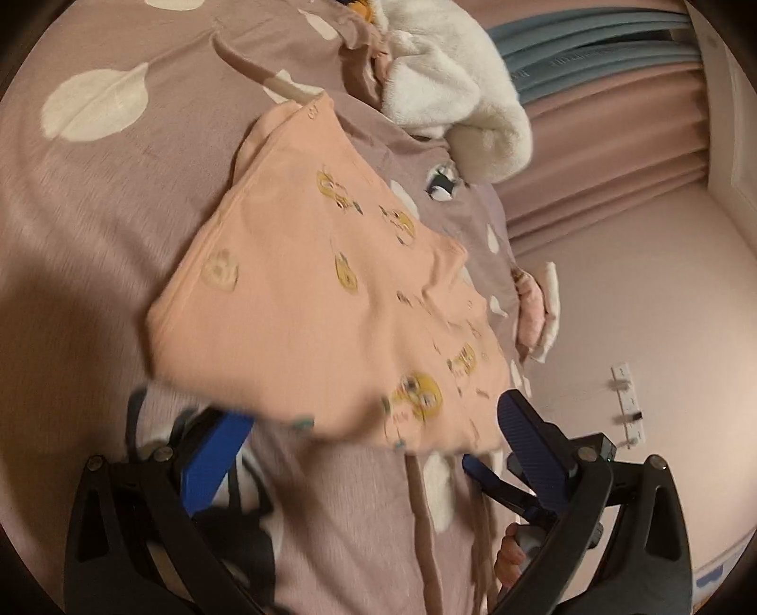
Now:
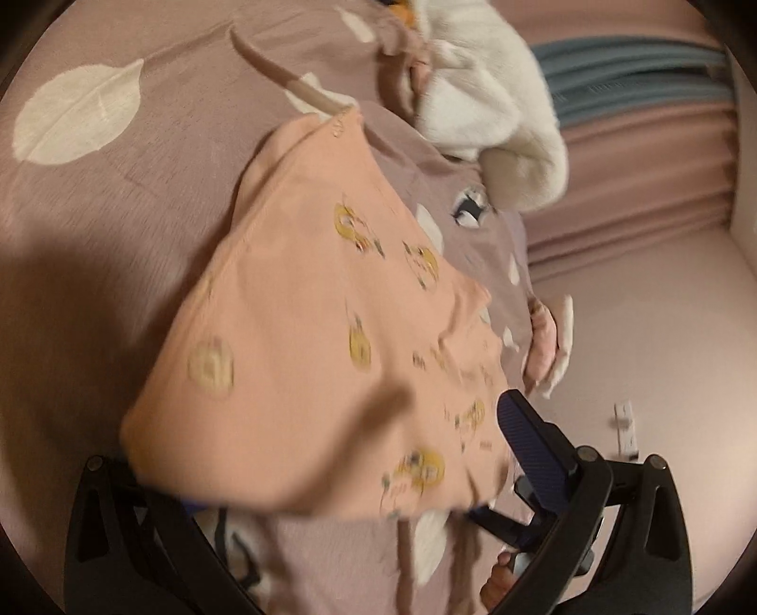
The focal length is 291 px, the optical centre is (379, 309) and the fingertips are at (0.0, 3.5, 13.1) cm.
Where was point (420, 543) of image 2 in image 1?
[430, 485]
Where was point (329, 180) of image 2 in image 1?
[309, 151]
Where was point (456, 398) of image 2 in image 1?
[445, 339]
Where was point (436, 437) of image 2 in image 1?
[430, 369]
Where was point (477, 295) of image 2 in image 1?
[454, 252]
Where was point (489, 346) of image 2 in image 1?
[474, 306]
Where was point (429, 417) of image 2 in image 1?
[420, 348]
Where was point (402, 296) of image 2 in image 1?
[383, 246]
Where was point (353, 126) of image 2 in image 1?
[326, 109]
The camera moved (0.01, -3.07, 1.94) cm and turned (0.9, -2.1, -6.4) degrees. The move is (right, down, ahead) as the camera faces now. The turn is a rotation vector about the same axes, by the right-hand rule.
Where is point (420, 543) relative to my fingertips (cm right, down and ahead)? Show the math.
Match in image 1: (430, 485)
Lens distortion: too large to triangulate
Estimated depth ≈ 14.5 cm
Right of the camera ≈ 2.7 cm
Down from the camera ≈ 15.6 cm
From the fingertips = (right, down, depth) - fingertips = (2.7, 15.6, 14.5) - (0.0, 3.5, 13.1) = (2.7, 12.1, 1.4) cm
Is that point where the fingertips would close? no
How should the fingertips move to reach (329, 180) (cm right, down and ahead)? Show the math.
Match in image 1: (309, 151)
Lens distortion: too large to triangulate
Estimated depth ≈ 13.3 cm
Right of the camera ≈ -2.5 cm
Down from the camera ≈ -6.4 cm
From the fingertips = (right, down, depth) - fingertips = (-2.5, -6.4, 13.3) - (0.0, 3.5, 13.1) = (-2.5, -9.9, 0.2) cm
Is that point where the fingertips would close? no
